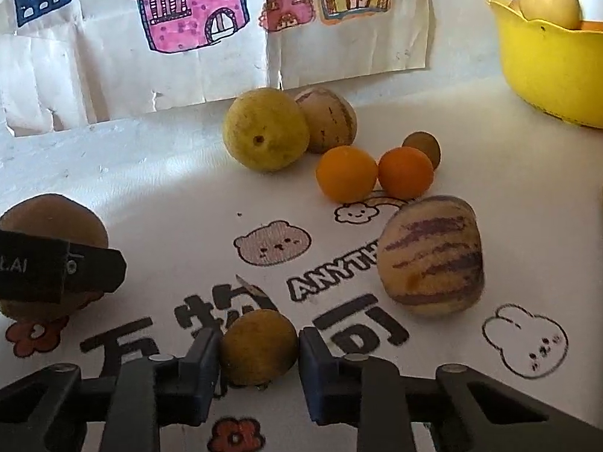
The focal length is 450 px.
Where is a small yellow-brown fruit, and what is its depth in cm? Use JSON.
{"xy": [258, 347], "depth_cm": 13.3}
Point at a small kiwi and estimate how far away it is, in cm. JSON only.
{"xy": [426, 148], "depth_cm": 27.3}
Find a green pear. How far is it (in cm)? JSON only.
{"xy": [266, 130], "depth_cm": 26.0}
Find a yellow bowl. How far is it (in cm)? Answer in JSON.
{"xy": [579, 76], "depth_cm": 29.6}
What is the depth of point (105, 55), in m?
0.26
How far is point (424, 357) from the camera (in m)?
0.17
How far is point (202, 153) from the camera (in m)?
0.32
